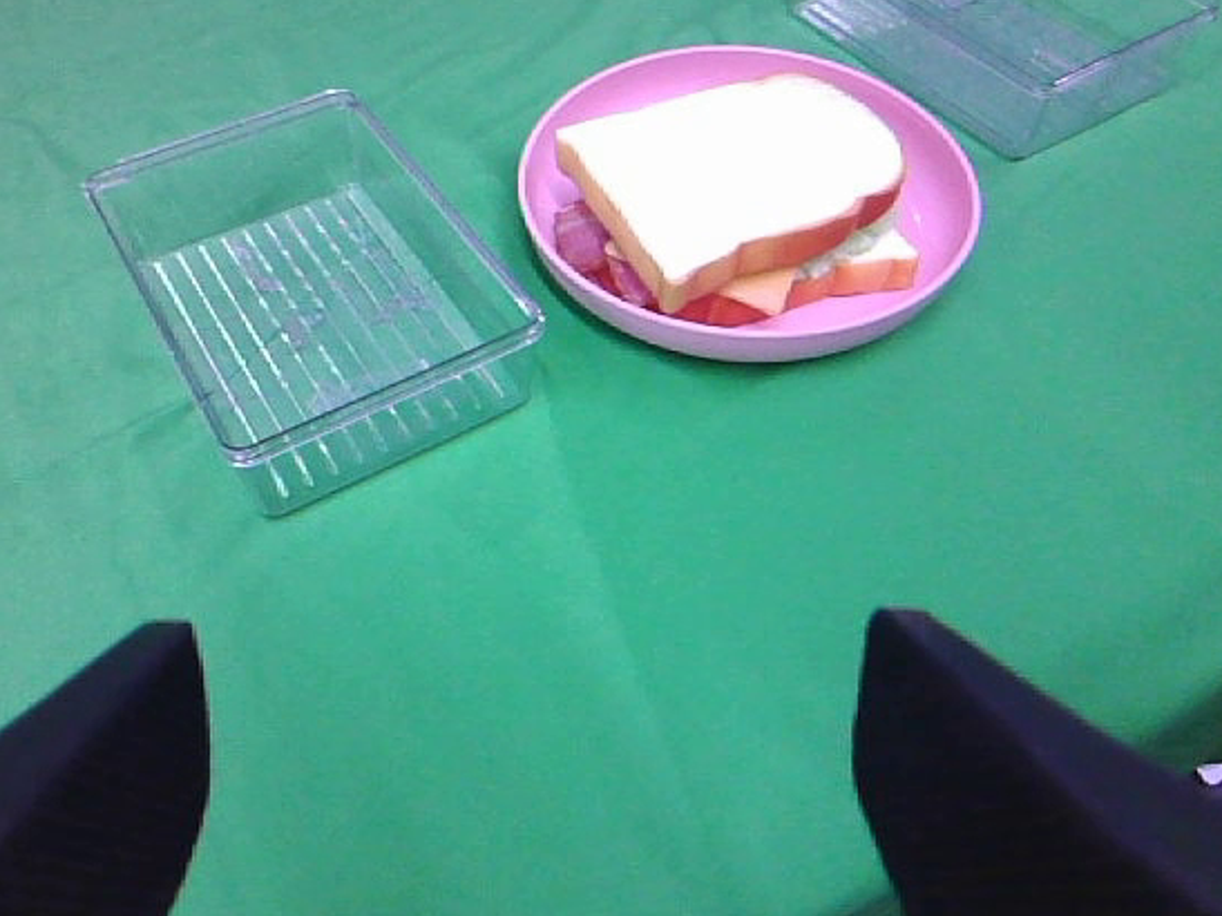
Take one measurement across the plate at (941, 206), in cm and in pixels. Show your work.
True size ≈ 20.8 cm
Opposite edges: (521, 203), (979, 203)
Size in the image = 979 − 521 = 458 px
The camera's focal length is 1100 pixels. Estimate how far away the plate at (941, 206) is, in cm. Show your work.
Depth = focal length × true size / size in the image = 1100 × 20.8 / 458 = 50.0 cm
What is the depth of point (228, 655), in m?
0.40
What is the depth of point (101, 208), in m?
0.49
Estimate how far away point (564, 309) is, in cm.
50.4
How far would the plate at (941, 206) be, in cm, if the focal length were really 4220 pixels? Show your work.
Depth = focal length × true size / size in the image = 4220 × 20.8 / 458 = 191.7 cm
